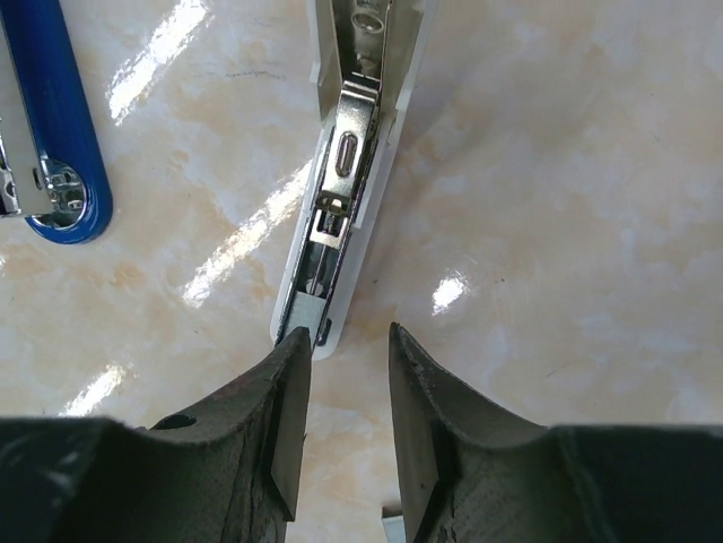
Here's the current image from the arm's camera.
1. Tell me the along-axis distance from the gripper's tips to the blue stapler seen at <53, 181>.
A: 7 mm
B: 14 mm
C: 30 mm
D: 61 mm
D
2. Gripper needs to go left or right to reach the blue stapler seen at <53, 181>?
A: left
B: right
A
